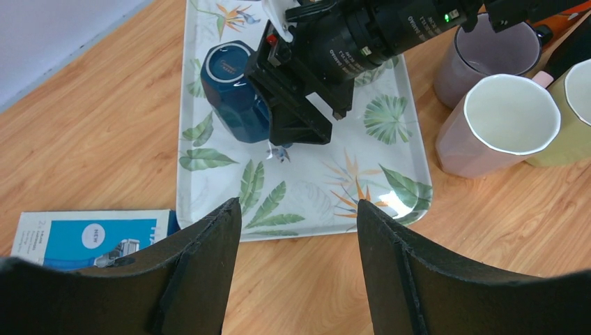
- Rotating the image by a half turn, which half holds the mug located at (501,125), left or right?
- left
- Say the mug is blown rightward. Does it drift toward the middle or the edge of the image?
- the edge
